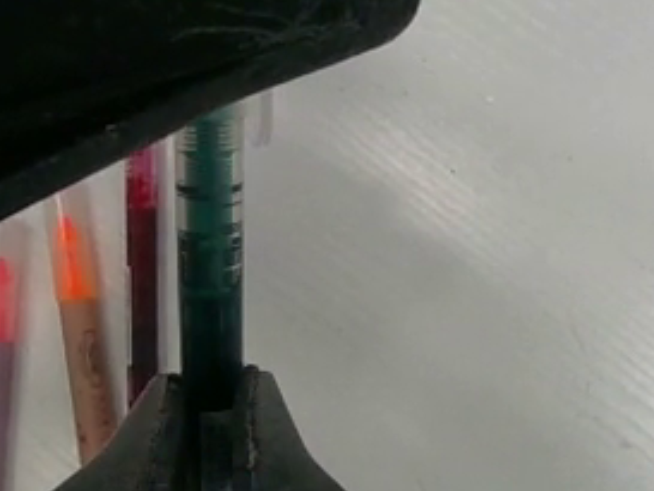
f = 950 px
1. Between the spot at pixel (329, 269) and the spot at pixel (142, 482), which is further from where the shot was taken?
the spot at pixel (329, 269)
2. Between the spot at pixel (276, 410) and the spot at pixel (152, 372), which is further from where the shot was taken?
the spot at pixel (152, 372)
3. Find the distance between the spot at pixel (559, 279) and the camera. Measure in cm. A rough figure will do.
27 cm
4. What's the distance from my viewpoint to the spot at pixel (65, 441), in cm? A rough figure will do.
28 cm
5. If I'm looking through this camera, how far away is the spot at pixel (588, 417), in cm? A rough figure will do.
26 cm
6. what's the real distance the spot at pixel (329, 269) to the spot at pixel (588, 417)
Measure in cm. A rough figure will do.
8 cm
